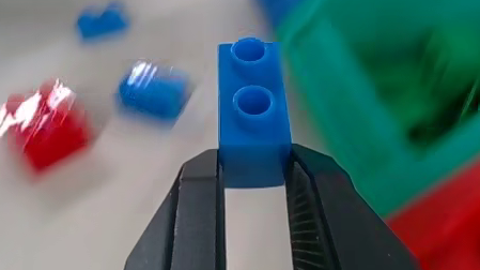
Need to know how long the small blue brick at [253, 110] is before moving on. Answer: 0.036 m
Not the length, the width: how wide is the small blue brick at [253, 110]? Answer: 0.016 m
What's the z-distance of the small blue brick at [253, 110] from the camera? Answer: 0.100 m
